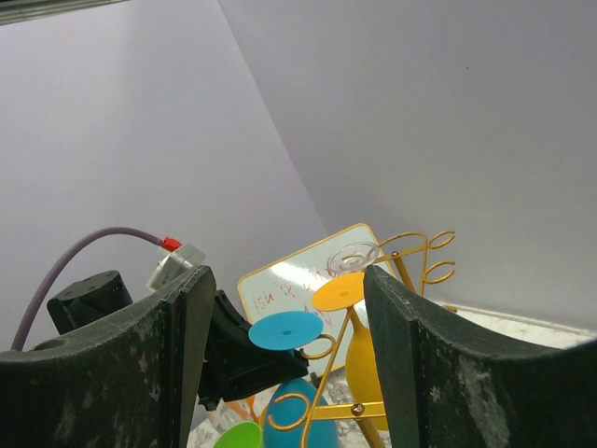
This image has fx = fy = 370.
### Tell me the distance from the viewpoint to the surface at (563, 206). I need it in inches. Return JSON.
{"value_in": 22.1}

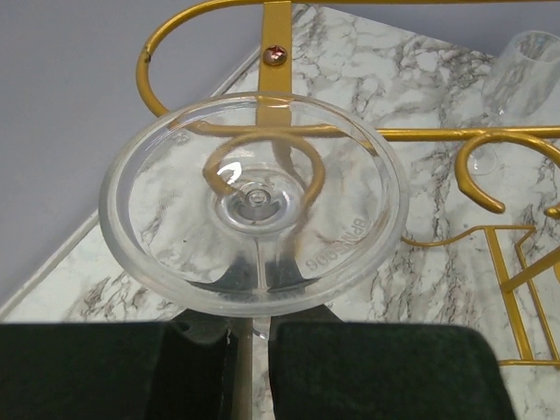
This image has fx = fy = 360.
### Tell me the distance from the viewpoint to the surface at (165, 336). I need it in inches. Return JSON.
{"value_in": 1.5}

